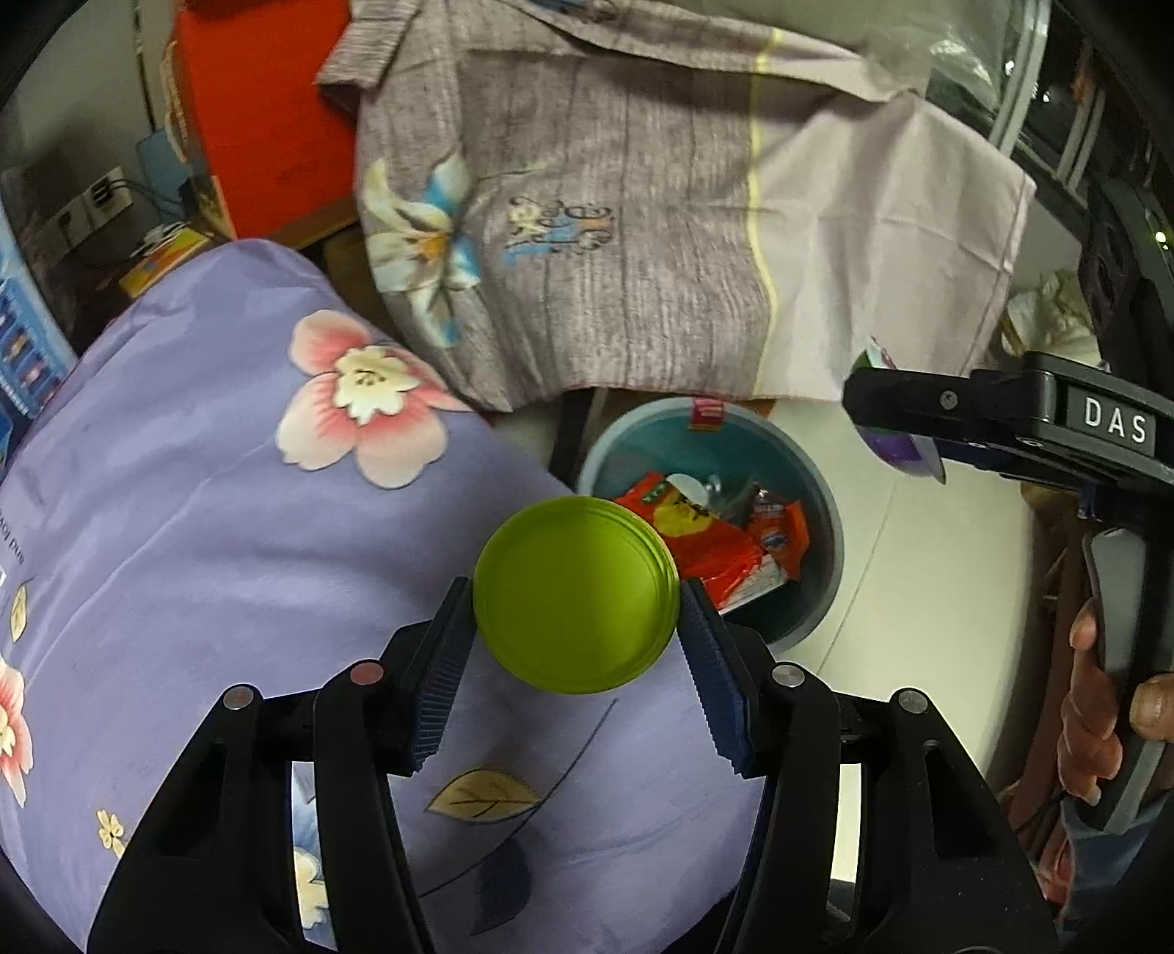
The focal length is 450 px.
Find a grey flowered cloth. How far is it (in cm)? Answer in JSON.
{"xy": [601, 194], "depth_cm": 46.4}
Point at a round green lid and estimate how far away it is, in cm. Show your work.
Pixel: (577, 588)
Edges: (573, 693), (579, 497)
Size in the image = √((579 − 573)² + (693 − 497)²) = 196 px
Real size ≈ 5.4 cm
Distance = focal length × real size ÷ size in the image = 450 × 5.4 ÷ 196 = 12.4 cm
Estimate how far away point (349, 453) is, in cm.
26.0
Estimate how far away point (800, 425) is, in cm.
98.7
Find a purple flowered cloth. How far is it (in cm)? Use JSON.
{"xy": [246, 488], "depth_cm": 24.2}
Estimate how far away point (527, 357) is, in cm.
46.2
